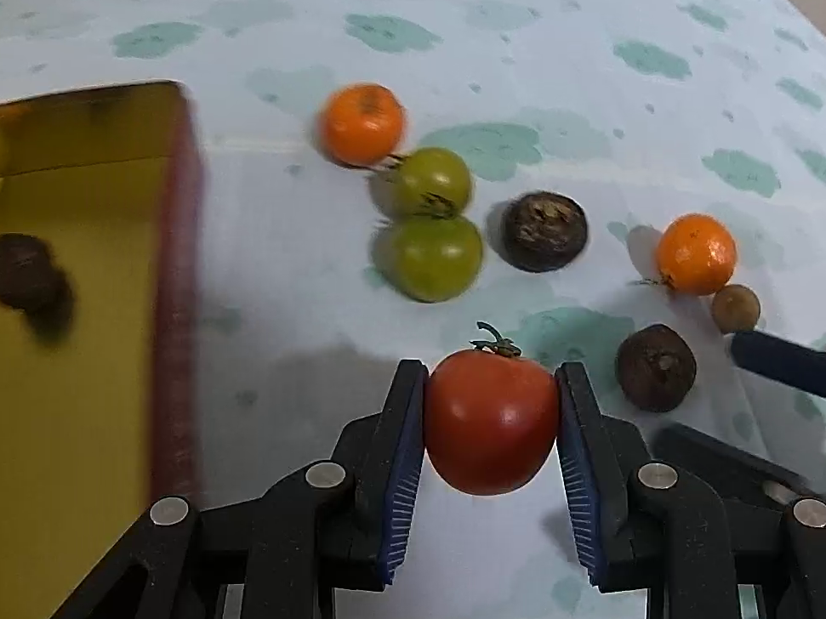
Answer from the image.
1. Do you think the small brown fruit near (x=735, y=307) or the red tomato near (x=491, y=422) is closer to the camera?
red tomato
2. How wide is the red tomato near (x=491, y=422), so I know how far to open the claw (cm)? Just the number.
3.2
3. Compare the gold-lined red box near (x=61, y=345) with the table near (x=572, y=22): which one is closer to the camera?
gold-lined red box
